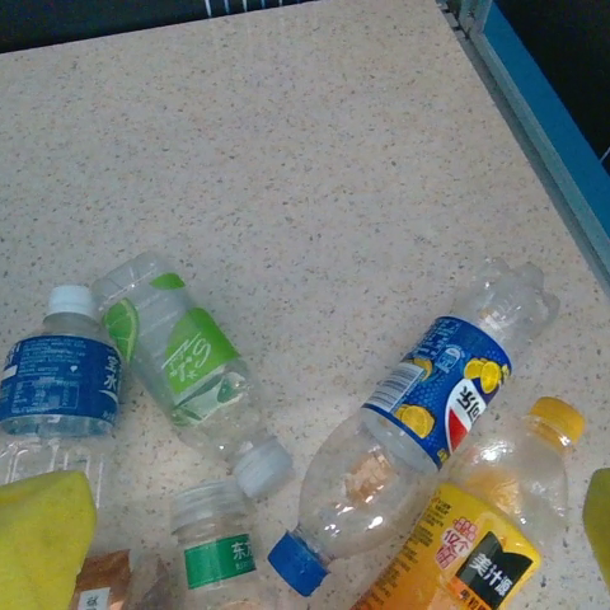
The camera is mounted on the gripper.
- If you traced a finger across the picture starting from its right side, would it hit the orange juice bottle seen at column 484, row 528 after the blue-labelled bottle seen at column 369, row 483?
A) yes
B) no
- B
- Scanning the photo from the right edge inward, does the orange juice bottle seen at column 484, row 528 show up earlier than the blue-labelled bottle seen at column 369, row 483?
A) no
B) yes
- B
